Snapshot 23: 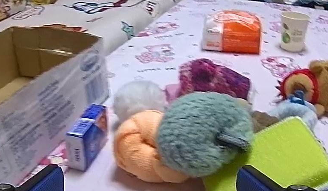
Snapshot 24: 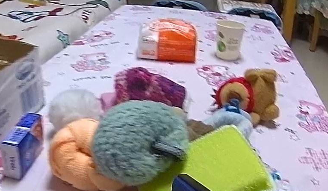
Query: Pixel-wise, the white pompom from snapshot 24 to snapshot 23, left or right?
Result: right
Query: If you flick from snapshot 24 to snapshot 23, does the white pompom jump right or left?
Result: right
